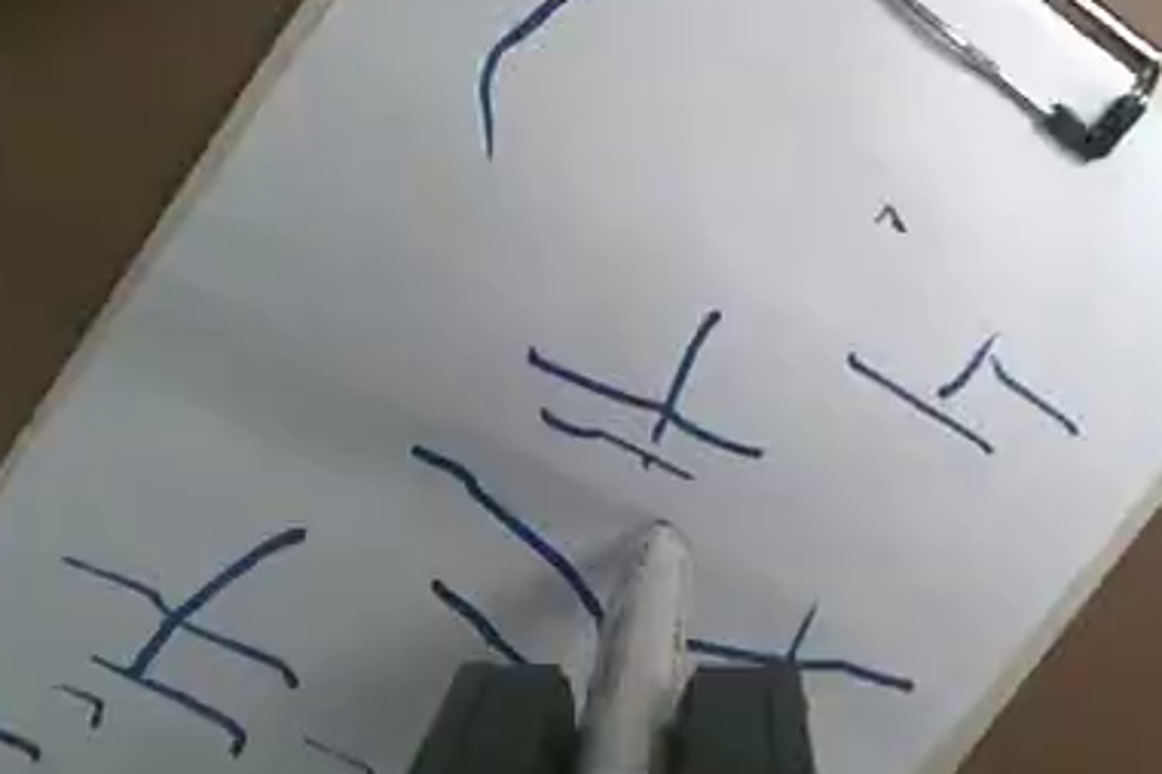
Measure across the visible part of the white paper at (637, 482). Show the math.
Actual span ≈ 22.2 cm
Edge pixels: (187, 182), (994, 720)
Apparent span = √((994 − 187)² + (720 − 182)²) = 970 px
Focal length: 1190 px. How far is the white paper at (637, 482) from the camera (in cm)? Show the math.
Depth = focal length × actual span ÷ apparent span = 1190 × 22.2 ÷ 970 = 27.2 cm
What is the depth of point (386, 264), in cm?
25.7
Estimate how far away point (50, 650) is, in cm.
26.5
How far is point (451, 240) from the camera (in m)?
0.26
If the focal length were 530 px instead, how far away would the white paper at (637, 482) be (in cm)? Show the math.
Depth = focal length × actual span ÷ apparent span = 530 × 22.2 ÷ 970 = 12.1 cm
